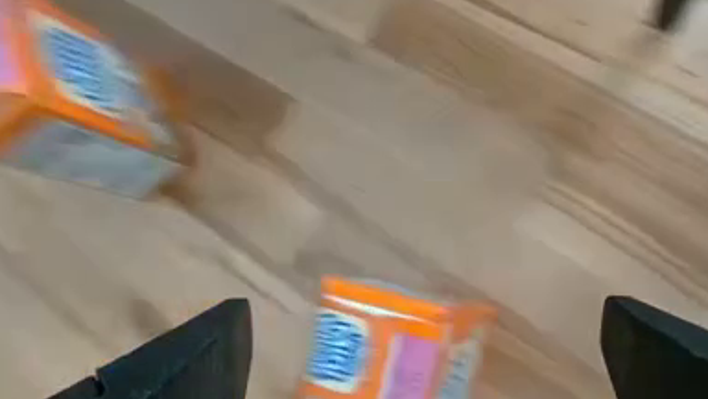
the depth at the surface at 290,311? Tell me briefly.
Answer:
I'd estimate 318 mm.
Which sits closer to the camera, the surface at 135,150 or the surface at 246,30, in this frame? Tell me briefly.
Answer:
Going with the surface at 135,150.
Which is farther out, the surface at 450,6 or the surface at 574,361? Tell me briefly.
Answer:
The surface at 450,6, I'd say.
